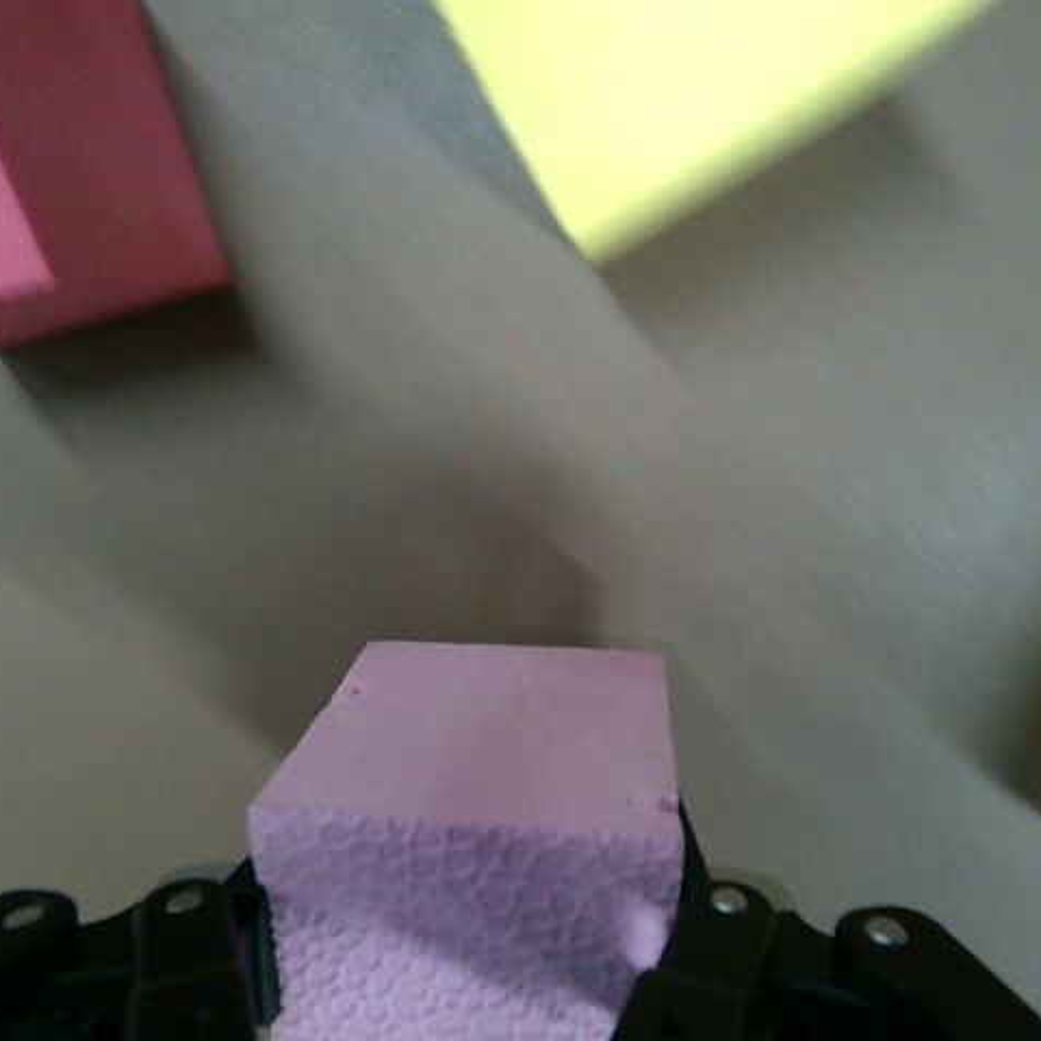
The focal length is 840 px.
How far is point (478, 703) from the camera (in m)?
0.15
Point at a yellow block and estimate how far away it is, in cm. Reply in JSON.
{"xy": [638, 107], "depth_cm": 10.9}
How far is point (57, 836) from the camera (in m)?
0.22
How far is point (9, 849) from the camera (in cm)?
22.4
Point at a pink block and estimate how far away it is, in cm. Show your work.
Location: (469, 840)
Edges: (252, 841), (682, 841)
Size in pixels = 682 - 252 = 430 px
True size ≈ 5.9 cm
Depth = focal length * true size / size in pixels = 840 * 5.9 / 430 = 11.5 cm
